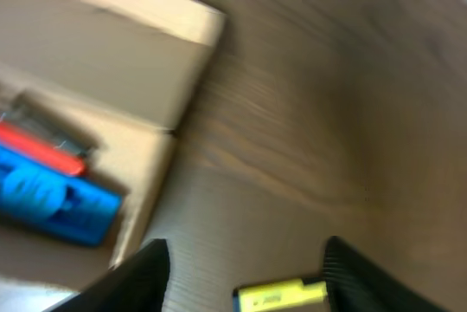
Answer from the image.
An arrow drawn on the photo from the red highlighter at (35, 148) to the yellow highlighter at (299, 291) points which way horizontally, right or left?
right
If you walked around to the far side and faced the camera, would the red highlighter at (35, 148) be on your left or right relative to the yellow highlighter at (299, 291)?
right
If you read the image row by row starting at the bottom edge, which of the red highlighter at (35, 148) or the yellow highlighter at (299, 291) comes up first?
the yellow highlighter
